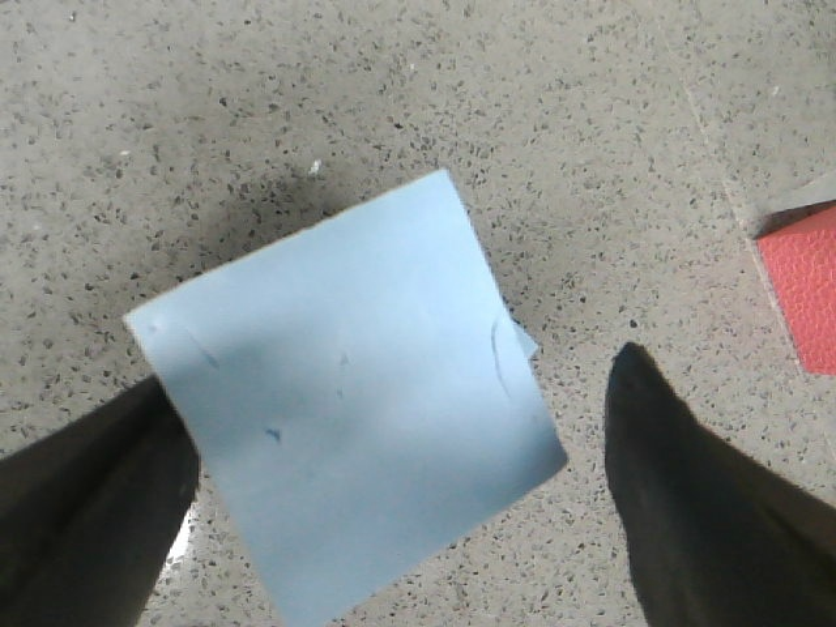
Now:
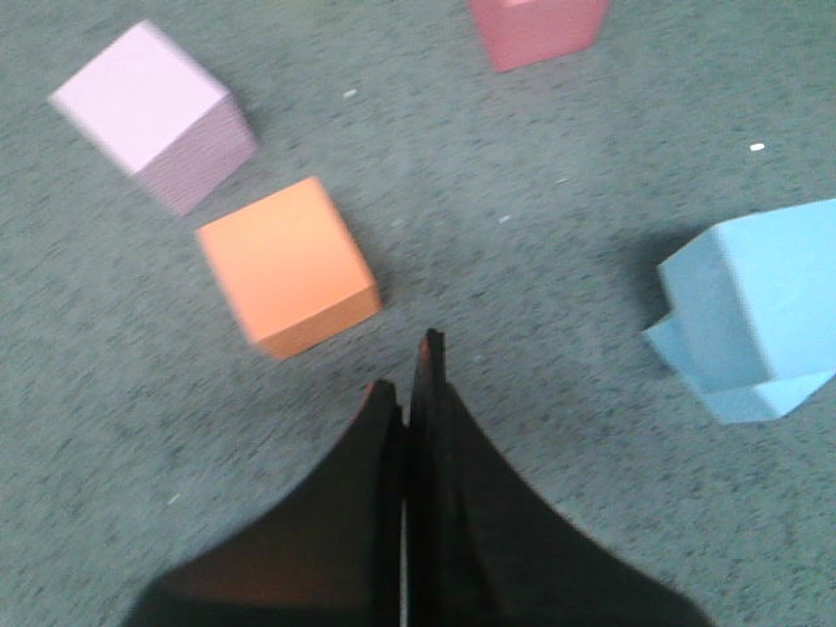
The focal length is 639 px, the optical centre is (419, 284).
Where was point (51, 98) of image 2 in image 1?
out of view
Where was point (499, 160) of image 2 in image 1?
out of view
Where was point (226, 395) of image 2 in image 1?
out of view
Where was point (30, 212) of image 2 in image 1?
out of view
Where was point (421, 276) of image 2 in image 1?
out of view
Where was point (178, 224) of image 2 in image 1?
out of view
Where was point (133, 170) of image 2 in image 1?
out of view
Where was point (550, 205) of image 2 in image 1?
[44, 154]
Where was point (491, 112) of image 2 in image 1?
out of view
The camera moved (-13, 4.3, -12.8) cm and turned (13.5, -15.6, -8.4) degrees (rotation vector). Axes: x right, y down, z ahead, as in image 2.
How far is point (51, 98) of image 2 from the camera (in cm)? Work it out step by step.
In image 1: out of view, so can't triangulate
Depth by eye ~ 38.1 cm
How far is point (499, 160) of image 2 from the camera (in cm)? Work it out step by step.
In image 1: out of view, so can't triangulate
Depth by eye ~ 37.0 cm
